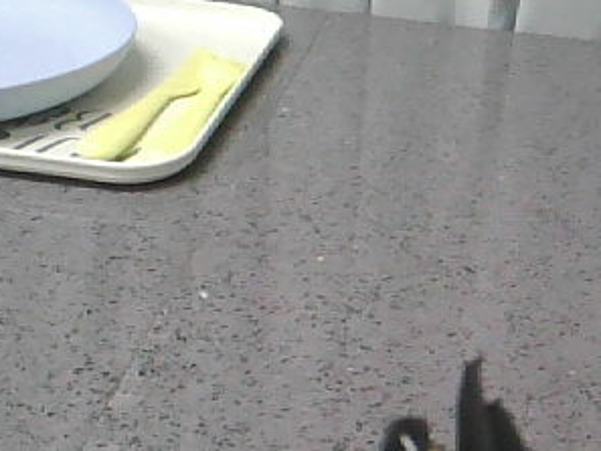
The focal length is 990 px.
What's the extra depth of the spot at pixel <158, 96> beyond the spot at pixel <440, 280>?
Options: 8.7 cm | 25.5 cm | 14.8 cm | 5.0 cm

14.8 cm

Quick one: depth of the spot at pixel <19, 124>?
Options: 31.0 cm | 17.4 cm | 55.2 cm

55.2 cm

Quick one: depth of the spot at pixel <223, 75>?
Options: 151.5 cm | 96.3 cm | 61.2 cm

61.2 cm

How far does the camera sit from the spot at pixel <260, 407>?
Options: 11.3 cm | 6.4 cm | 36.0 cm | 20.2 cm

36.0 cm

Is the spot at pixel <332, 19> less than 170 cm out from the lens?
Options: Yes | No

Yes

